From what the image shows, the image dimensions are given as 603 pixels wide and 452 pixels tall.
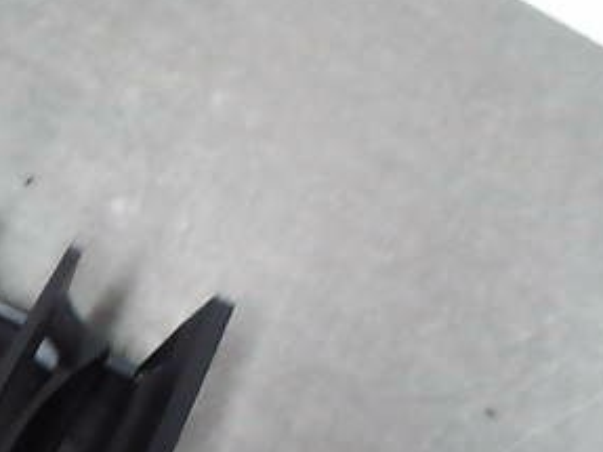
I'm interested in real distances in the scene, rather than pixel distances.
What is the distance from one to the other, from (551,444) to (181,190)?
201mm

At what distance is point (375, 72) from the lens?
512 millimetres

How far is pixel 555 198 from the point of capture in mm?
520

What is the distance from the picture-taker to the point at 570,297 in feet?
1.588

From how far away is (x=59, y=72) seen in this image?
42.3cm

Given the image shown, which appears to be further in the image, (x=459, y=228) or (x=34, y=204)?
(x=459, y=228)

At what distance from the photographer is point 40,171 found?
392 millimetres

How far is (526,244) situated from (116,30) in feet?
0.754

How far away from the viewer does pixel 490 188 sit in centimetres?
50.2

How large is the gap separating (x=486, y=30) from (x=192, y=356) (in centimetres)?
35.5

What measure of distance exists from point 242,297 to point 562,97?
0.266 metres

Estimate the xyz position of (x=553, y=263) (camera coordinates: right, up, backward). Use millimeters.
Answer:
(128, -20, -492)

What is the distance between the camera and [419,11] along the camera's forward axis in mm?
556

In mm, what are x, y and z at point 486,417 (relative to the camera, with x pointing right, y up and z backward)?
(82, -85, -421)

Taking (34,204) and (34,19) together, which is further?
(34,19)

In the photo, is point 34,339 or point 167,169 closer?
point 34,339

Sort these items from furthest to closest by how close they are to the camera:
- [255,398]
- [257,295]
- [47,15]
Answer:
1. [47,15]
2. [257,295]
3. [255,398]

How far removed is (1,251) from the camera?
36.4cm

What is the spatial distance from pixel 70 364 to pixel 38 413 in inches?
0.85

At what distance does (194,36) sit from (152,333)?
0.167m

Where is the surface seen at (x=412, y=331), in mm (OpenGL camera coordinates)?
(50, -48, -430)

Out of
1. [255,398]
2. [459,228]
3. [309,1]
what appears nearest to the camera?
[255,398]

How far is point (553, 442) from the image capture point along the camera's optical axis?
1.409 ft
